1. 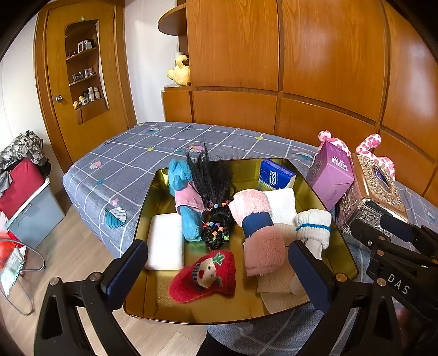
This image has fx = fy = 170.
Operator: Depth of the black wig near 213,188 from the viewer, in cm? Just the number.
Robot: 26.8
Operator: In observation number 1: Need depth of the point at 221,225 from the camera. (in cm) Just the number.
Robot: 23.9
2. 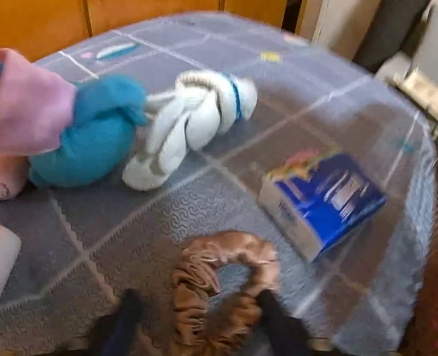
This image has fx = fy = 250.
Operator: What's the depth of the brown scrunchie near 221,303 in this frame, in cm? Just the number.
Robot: 12.3
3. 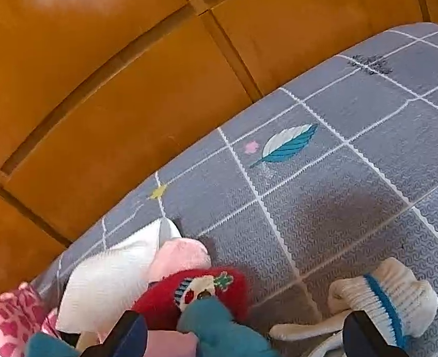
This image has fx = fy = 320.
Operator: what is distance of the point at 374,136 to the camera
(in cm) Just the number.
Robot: 27.0
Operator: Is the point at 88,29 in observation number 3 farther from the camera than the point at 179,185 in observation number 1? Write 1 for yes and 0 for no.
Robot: 1
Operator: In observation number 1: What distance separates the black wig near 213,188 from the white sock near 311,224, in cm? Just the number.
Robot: 15.7
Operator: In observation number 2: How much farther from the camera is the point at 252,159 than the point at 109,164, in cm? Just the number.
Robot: 4.4
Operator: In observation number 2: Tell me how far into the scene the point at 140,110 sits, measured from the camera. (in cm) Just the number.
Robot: 15.3
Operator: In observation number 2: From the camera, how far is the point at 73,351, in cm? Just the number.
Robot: 5.9
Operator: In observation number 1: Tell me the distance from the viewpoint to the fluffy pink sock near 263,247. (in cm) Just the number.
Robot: 18.2
